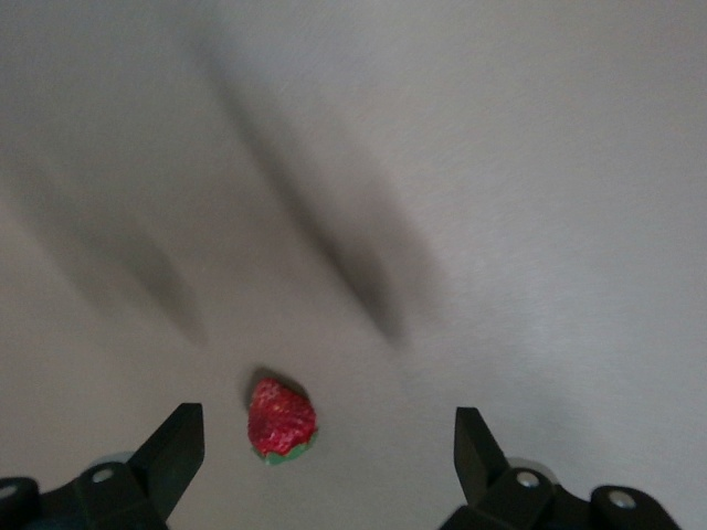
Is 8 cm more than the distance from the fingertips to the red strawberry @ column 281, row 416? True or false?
True
